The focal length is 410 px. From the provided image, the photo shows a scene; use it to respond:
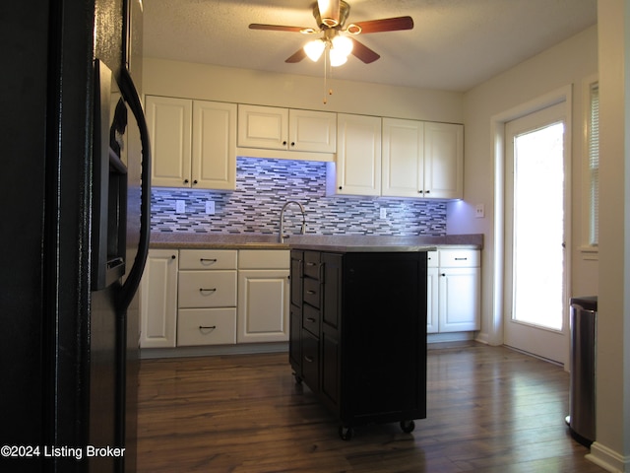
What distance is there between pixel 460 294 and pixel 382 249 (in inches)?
87.8

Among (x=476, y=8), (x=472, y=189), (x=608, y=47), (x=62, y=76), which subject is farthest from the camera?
(x=472, y=189)

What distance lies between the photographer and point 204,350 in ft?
10.9

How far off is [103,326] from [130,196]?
1.00 ft

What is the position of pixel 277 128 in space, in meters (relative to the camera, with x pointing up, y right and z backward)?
(0.97, -0.34, -3.72)

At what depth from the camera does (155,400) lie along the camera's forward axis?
233cm

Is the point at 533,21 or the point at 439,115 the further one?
the point at 439,115

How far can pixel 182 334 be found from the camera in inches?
126

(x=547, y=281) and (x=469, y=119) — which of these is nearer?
(x=547, y=281)

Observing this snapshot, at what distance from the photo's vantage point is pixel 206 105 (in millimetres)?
3559

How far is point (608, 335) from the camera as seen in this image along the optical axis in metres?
1.70

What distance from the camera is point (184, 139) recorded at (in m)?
3.51

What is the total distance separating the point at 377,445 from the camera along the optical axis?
182 centimetres

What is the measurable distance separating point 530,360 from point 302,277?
2.05m

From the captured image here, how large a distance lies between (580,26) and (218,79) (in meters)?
2.78

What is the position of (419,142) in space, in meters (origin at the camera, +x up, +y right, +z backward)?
(0.93, 1.04, -4.10)

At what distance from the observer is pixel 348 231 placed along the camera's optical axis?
13.7 feet

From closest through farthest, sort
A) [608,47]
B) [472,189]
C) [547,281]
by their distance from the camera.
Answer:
[608,47], [547,281], [472,189]

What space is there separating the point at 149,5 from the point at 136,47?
207 centimetres

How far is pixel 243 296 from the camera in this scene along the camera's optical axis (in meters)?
3.33

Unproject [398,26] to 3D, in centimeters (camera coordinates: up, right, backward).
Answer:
(119, 47, -235)

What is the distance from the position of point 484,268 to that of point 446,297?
1.51ft

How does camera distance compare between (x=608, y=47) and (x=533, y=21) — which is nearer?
(x=608, y=47)
